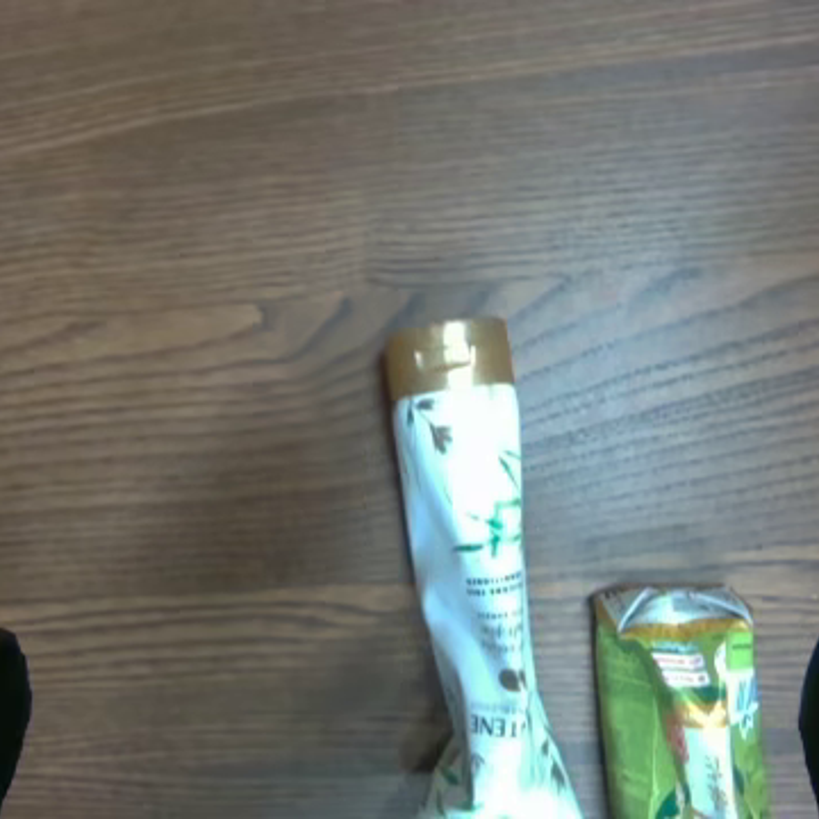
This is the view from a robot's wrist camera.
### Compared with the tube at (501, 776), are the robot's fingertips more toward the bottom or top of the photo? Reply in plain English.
The robot's fingertips are nearer the top of the photo than the tube at (501, 776).

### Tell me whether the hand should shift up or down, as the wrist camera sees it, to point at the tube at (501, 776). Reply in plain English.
Camera frame says down.

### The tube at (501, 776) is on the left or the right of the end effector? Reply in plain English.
Hmm, right.

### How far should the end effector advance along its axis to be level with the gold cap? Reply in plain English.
Roughly 179 millimetres ahead of the tips.

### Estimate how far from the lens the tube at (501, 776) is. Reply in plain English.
248 millimetres.

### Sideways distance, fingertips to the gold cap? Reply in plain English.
19 millimetres right, more or less.

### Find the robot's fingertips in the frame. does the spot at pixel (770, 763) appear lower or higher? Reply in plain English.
The spot at pixel (770, 763) is lower in the frame.

